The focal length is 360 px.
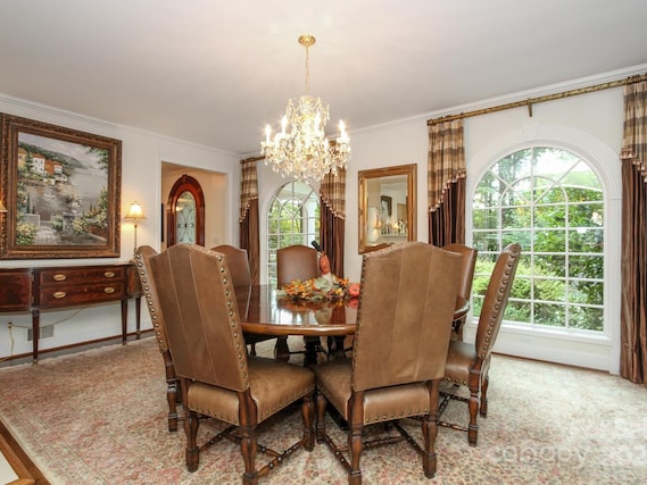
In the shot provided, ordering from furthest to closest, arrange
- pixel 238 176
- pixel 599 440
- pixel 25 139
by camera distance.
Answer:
1. pixel 238 176
2. pixel 25 139
3. pixel 599 440

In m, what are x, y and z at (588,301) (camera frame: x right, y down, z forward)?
(2.39, 0.53, 3.26)

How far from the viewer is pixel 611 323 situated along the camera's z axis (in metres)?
3.11

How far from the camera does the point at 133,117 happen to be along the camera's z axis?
4078 millimetres

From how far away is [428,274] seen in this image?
1.49 metres

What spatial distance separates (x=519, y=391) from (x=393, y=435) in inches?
49.0

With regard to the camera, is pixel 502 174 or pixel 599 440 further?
pixel 502 174

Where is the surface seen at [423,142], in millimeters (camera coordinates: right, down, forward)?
(1124, -1124, 4060)

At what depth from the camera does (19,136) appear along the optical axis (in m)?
3.58

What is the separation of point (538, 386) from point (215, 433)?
236 centimetres

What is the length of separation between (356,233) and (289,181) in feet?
4.73

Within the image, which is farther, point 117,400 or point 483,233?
point 483,233

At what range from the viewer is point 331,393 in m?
1.71

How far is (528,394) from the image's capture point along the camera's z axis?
261 cm

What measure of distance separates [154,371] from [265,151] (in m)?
2.09

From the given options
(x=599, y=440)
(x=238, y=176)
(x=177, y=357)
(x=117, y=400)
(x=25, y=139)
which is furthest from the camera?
(x=238, y=176)

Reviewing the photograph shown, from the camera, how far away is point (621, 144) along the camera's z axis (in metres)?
3.01

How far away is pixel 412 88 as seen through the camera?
3.31 meters

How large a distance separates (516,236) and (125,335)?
426 centimetres

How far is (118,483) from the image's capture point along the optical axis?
1661 mm

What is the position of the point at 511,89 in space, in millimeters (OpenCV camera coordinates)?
(1747, -1429, 3366)

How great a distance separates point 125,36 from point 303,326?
2319mm
